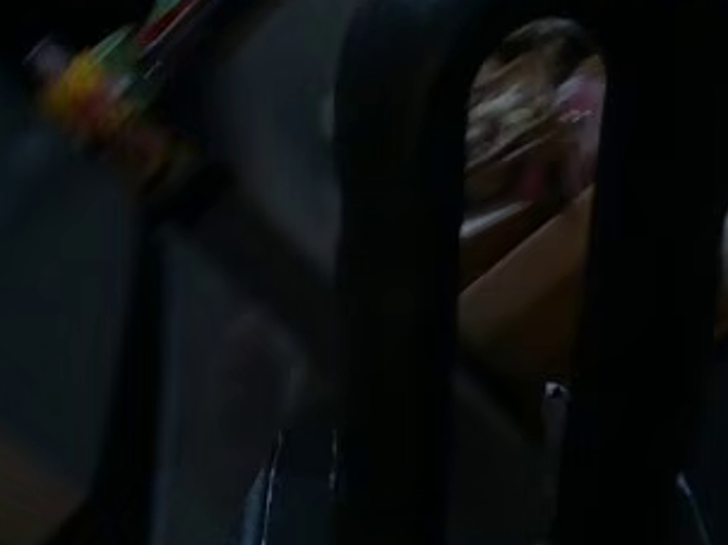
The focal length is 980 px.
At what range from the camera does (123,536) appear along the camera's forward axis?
0.487m

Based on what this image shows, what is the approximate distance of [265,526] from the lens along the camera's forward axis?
0.254 ft

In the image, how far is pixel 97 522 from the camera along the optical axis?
1.579ft

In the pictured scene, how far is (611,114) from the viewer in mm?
72

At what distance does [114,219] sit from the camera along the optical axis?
863 mm

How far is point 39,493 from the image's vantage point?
1.527 feet
